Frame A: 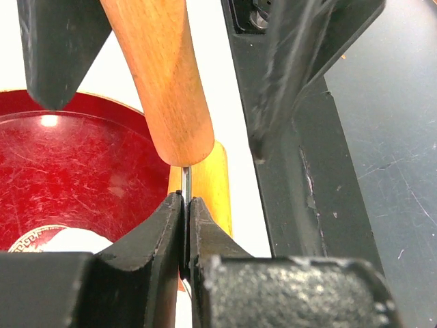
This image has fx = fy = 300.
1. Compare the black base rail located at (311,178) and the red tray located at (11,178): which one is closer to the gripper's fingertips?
red tray
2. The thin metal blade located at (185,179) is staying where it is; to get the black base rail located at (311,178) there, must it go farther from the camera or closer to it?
closer
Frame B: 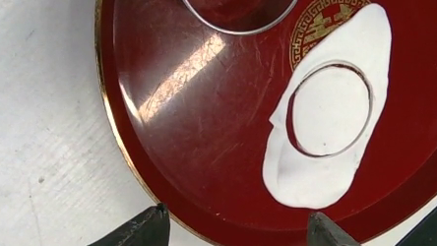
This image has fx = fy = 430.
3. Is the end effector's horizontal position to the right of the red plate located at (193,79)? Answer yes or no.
Yes.
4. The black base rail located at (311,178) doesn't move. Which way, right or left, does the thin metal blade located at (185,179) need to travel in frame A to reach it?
right
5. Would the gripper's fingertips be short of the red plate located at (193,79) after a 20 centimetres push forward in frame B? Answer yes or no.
No.
